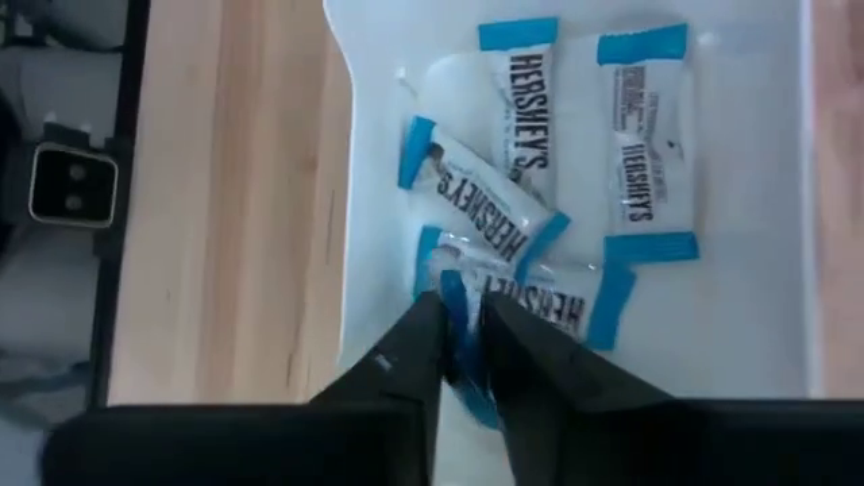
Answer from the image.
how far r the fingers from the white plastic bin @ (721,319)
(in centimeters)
12.3 cm

